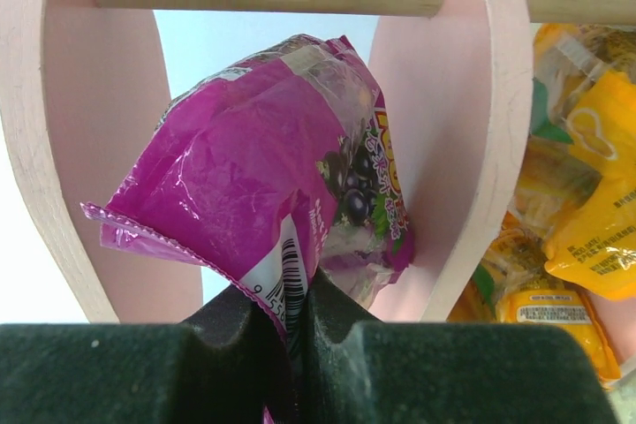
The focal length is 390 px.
What about the magenta bag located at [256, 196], within 140 millimetres of the jaw tips? True or false? -> true
The packet located at [599, 238] right of the gripper? True or false? -> true
Ignoring left-right and up-down, how far ahead of the fingers along the gripper's pointing direction is the packet located at [599, 238]? -> 38 millimetres
